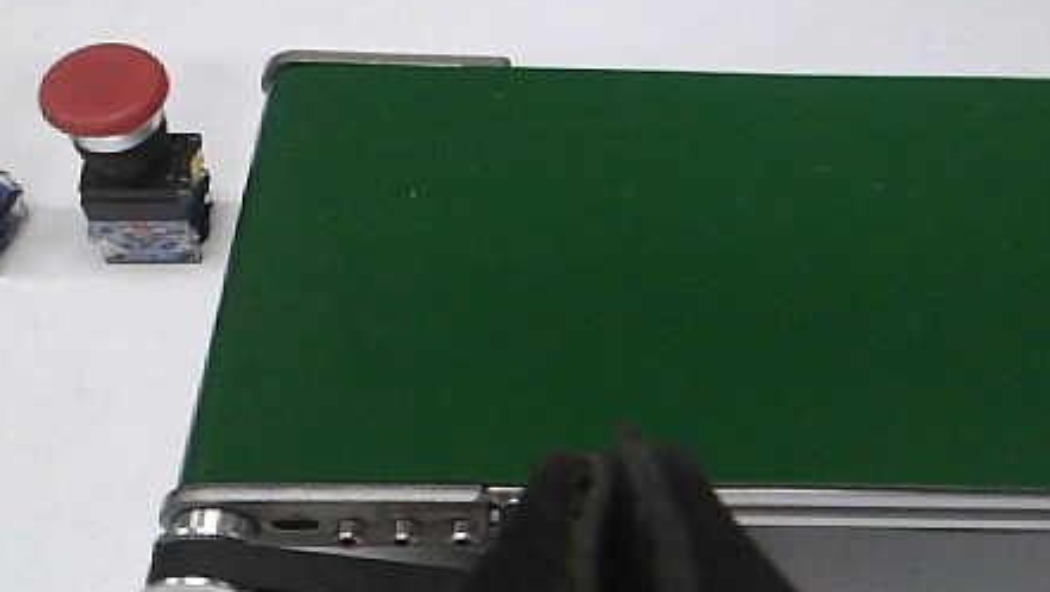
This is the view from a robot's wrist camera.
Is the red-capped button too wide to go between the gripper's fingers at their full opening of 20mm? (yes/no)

Yes.

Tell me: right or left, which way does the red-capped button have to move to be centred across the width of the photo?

right

